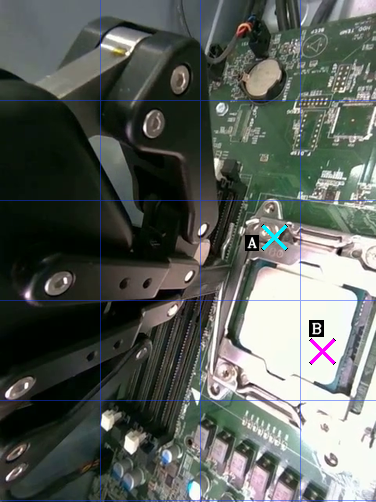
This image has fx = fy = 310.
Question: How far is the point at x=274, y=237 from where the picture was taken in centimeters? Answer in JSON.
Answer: {"value_cm": 14.3}

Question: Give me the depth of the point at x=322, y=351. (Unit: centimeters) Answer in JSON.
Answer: {"value_cm": 12.3}

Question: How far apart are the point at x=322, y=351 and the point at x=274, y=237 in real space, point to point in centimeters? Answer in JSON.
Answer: {"value_cm": 5.2}

